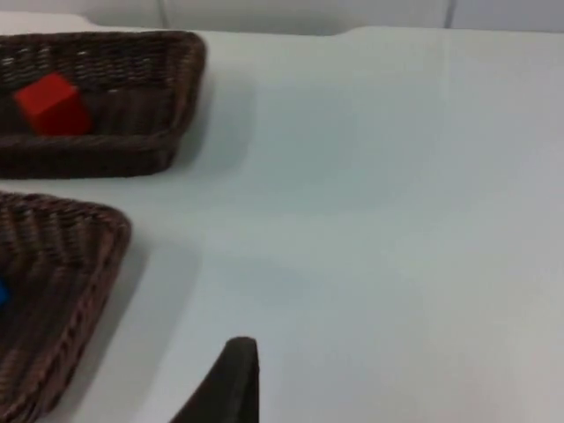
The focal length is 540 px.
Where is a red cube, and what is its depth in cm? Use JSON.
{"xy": [54, 109], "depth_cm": 54.4}
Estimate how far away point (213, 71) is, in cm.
68.6
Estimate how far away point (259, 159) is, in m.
0.575
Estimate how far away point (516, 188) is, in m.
0.528
